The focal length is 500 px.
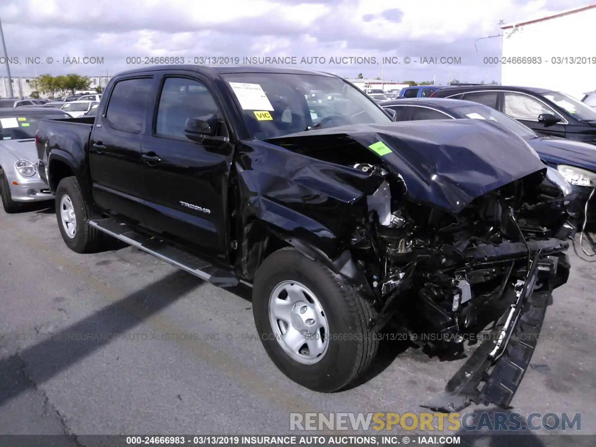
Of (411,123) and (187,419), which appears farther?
(411,123)

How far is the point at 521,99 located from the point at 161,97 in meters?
6.09

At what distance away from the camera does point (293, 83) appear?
4.08 metres

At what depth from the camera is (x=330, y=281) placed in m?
2.79

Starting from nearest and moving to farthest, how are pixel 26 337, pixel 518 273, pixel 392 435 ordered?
pixel 392 435 < pixel 518 273 < pixel 26 337

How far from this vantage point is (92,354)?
3.62 metres

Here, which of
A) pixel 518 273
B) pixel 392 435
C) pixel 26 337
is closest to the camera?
pixel 392 435

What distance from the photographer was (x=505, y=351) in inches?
119

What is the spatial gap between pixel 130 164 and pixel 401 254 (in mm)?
2748

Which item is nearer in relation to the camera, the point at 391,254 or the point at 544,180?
the point at 391,254

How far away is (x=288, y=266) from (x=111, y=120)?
2.90 metres

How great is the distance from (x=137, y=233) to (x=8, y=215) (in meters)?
4.29

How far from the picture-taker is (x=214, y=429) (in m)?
2.82

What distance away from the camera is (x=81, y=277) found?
16.8ft

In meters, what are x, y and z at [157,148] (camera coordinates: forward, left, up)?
(4.08, 1.15, 0.61)

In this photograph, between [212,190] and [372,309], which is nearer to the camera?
[372,309]

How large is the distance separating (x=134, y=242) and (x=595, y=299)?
4187 mm

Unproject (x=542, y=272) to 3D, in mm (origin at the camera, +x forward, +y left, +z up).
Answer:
(3373, -1661, -330)

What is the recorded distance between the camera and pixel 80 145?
5.27 metres

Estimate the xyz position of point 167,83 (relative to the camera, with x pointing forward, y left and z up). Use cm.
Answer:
(419, 110, 118)

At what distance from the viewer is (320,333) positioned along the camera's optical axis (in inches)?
119

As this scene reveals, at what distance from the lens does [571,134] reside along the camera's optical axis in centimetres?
742

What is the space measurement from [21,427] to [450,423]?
2460mm
